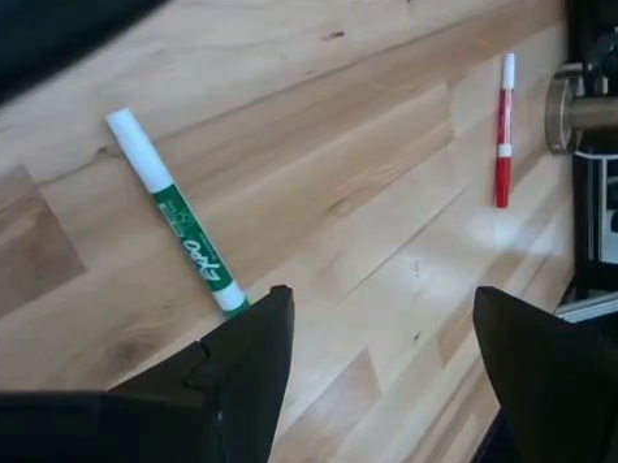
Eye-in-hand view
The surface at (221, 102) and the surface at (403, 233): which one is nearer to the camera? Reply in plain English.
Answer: Of the surface at (221, 102) and the surface at (403, 233), the lower depth value goes to the surface at (221, 102).
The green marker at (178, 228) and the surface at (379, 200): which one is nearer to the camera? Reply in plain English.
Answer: Of the green marker at (178, 228) and the surface at (379, 200), the lower depth value goes to the green marker at (178, 228).
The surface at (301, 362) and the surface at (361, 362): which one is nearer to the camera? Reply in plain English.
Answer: Of the surface at (301, 362) and the surface at (361, 362), the lower depth value goes to the surface at (301, 362).
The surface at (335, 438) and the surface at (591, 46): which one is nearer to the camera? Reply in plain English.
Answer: Of the surface at (335, 438) and the surface at (591, 46), the lower depth value goes to the surface at (335, 438).
